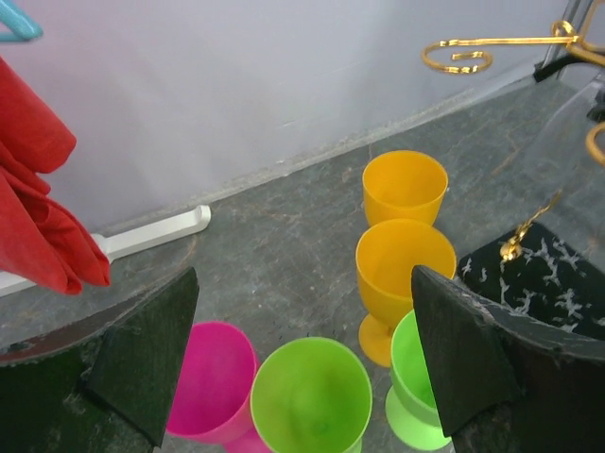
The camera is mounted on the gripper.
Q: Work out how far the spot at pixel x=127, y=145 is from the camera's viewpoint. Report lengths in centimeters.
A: It's 49.8 cm away.
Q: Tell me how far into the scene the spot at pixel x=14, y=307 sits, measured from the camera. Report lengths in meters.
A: Roughly 0.522 m.
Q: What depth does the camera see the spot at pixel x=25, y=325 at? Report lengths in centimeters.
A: About 50.2 cm from the camera.
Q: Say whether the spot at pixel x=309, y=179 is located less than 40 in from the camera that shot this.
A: yes
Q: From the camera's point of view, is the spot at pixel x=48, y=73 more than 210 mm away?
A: yes
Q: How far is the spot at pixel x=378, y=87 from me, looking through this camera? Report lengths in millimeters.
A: I'd say 600 mm.
